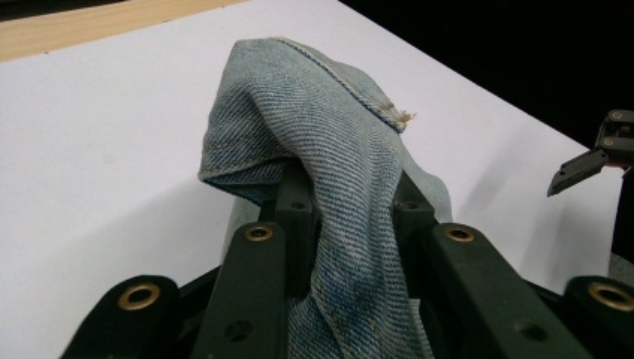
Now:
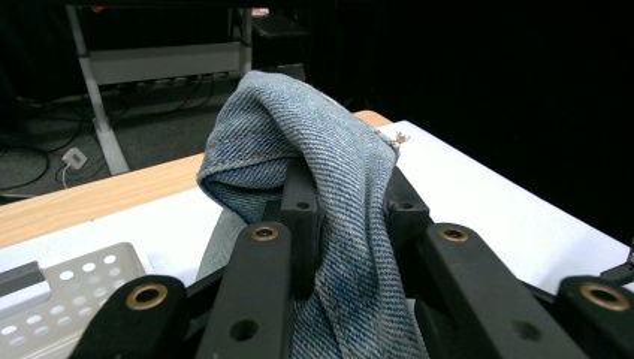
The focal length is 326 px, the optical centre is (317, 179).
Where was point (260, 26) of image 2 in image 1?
out of view
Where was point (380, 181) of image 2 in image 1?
moved
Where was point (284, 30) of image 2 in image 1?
out of view
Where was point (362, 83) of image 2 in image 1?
out of view
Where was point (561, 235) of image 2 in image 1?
[499, 126]
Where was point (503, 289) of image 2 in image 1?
on the gripper
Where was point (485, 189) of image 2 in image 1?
[414, 74]
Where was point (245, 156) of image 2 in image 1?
moved
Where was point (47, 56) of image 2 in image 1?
out of view
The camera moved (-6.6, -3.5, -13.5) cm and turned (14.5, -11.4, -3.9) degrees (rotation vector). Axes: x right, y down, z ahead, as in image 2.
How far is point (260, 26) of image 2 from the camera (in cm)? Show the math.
Same point in image 1: out of view, so can't triangulate
Depth by eye ≈ 198.8 cm
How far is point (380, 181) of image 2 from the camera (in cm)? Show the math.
Same point in image 1: it moved, so can't triangulate
Depth by eye ≈ 9.2 cm
